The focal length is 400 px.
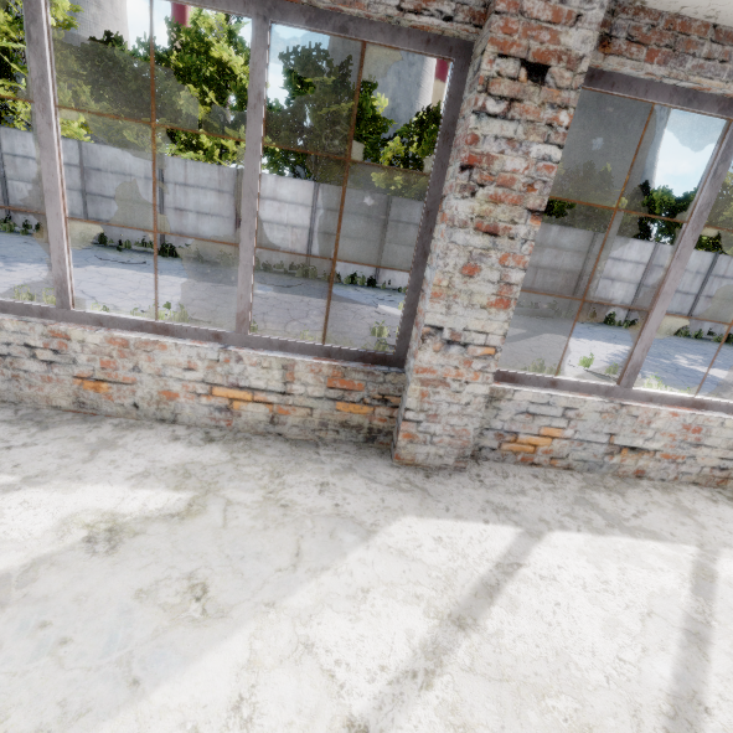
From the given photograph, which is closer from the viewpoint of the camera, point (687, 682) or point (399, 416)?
point (687, 682)

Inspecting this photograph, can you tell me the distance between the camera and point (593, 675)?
6.24 ft

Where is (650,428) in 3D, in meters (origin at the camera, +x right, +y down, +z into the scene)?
(2.41, 0.52, 3.42)

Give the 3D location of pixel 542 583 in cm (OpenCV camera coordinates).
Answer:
(102, 126, 235)

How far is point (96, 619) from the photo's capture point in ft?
5.70

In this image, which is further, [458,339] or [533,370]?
[533,370]

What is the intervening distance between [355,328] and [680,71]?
8.74 metres

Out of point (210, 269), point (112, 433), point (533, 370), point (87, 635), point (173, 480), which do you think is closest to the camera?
point (87, 635)

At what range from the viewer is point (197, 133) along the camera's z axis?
17427mm

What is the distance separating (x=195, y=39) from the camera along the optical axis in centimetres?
1655

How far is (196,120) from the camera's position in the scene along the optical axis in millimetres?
18117

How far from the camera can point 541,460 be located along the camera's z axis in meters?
3.49

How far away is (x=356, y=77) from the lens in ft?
230

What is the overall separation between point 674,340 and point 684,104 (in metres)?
18.2

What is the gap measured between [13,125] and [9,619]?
2438 centimetres

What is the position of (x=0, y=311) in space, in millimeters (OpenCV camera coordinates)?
(-2700, -404, 2880)

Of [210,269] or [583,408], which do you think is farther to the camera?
[210,269]

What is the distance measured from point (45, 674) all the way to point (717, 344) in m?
23.7

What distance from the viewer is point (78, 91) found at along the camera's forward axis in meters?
17.7

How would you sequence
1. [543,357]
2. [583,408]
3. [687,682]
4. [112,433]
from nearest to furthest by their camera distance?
[687,682] → [112,433] → [583,408] → [543,357]

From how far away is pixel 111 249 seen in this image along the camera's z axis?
1522 cm

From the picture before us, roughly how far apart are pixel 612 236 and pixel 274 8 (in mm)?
17678

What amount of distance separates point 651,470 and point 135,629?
13.1ft
